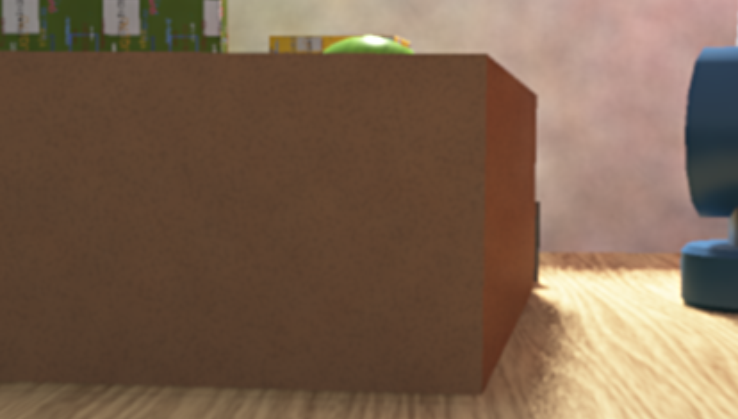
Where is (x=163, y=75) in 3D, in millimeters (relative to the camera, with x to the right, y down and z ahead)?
(-73, -47, 526)

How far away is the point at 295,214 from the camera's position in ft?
1.707

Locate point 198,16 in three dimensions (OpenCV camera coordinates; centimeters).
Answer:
(-11.4, -12.9, 99.4)

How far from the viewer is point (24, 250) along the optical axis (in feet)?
1.761

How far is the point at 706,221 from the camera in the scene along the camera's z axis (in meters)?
1.331

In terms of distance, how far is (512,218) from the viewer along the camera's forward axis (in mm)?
672

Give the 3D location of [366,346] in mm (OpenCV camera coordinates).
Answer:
(-1, 49, 518)

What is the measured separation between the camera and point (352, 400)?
51.3cm

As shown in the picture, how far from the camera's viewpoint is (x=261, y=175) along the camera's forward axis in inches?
20.54

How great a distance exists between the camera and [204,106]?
524 millimetres

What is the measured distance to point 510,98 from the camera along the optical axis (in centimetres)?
64.3

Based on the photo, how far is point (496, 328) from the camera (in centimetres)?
57.9
